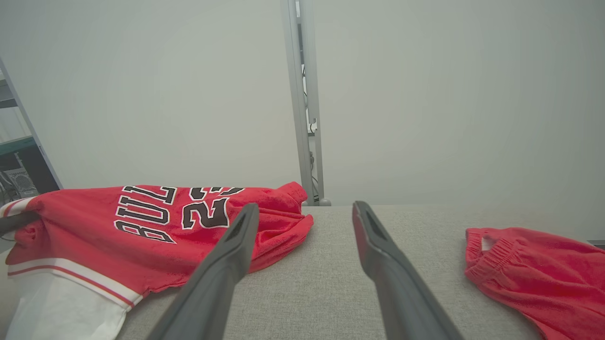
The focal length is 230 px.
Estimate the camera's range to point [514, 327]. A rough figure will do.
8 in.
Distance from camera: which is greater, point [416, 28] or the garment at [142, 226]?
Point [416, 28].
What's the depth to point [440, 21]? A rough figure will do.
21 in.
